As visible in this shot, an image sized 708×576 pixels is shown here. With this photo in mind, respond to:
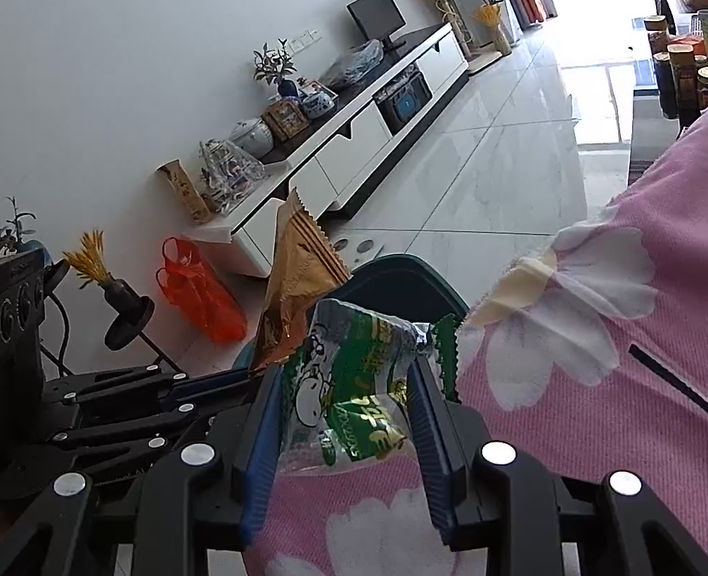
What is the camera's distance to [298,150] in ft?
5.492

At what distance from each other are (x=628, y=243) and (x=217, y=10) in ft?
6.848

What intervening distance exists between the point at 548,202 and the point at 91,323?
1.743 m

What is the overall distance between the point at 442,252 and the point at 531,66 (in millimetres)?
1734

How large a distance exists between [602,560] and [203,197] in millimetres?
1786

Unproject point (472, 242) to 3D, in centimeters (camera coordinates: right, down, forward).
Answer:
(39.8, -14.8, 140.2)

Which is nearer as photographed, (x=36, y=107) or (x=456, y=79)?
(x=36, y=107)

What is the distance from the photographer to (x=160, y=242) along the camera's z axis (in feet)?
5.313

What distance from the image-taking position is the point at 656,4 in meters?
0.926

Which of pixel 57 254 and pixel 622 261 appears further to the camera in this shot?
pixel 57 254

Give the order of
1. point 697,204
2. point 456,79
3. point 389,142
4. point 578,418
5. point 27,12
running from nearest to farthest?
point 578,418
point 697,204
point 27,12
point 389,142
point 456,79

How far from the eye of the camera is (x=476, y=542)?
0.228ft

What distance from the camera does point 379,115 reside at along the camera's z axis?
6.378 feet

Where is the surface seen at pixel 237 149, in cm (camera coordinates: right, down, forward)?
(-48.5, -57.3, 168.2)

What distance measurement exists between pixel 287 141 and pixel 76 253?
0.995 m

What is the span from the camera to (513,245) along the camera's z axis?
130.0cm

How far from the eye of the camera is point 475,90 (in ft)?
7.757

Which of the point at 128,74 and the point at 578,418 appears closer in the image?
the point at 578,418

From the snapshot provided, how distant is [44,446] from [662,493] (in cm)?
23.0

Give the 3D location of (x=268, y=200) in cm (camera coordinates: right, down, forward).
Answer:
(-32.5, -33.5, 160.5)

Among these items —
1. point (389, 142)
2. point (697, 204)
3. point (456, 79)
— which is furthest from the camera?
point (456, 79)

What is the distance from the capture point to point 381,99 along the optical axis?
1945mm

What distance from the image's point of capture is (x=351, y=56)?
6.939 ft
